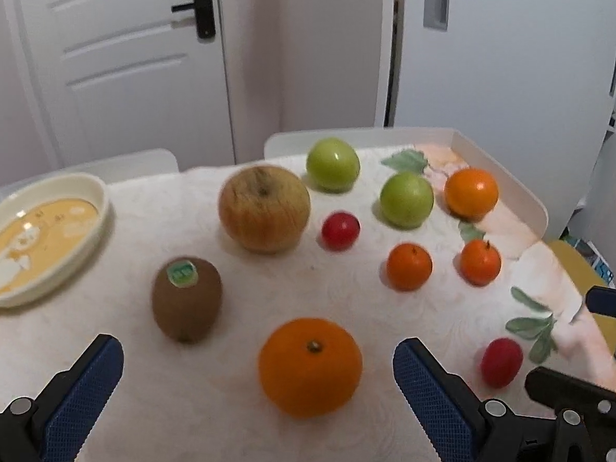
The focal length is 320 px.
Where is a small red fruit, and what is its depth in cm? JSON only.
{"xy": [340, 229], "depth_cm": 25.0}
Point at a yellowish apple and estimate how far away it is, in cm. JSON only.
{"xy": [263, 208], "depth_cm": 22.5}
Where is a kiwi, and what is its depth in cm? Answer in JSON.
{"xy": [187, 299], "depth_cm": 19.2}
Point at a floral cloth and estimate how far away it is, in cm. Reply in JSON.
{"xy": [184, 449], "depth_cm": 15.1}
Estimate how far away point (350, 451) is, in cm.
14.5
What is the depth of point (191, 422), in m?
0.164
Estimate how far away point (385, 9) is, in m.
0.312
